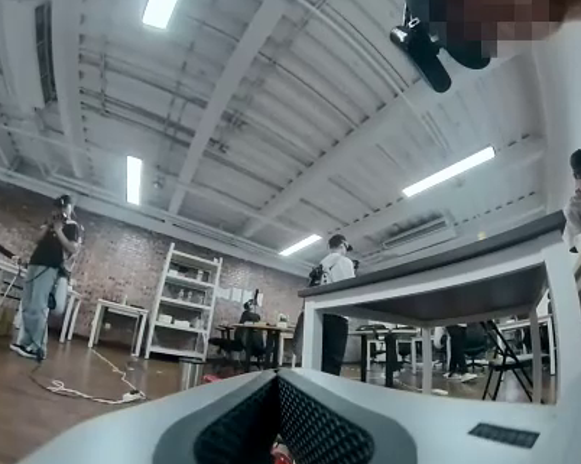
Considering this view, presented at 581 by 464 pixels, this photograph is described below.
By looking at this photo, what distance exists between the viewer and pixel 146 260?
374.1cm

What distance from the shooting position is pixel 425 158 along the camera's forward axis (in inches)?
114.31

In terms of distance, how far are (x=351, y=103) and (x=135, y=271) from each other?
440.1 cm

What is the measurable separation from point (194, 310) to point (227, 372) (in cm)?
153.8

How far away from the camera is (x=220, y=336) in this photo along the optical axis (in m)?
4.04

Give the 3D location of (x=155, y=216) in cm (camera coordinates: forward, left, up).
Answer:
(399.1, 271.7, 37.8)

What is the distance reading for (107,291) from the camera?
308.4cm

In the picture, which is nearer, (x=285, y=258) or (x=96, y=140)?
(x=96, y=140)

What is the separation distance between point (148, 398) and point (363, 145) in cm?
328.0

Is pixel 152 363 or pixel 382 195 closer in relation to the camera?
pixel 152 363

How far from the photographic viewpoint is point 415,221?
171.84 inches

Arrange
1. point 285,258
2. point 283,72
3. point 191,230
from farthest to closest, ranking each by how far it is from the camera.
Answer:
point 285,258
point 191,230
point 283,72

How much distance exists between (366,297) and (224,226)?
15.575 feet

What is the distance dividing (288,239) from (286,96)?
3.42 meters

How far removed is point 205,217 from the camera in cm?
465.9

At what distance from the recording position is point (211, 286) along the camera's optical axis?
377.9 cm

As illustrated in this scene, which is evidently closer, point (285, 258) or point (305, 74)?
point (305, 74)

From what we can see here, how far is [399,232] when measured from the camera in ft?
15.65

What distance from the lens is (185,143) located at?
291.8cm

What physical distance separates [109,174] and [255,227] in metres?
3.08

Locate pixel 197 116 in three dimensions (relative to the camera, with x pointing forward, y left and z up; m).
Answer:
(2.532, 1.158, 1.503)

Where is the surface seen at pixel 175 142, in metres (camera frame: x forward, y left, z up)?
(2.892, 1.647, 1.349)

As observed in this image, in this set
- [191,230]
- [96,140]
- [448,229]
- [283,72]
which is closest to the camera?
[283,72]
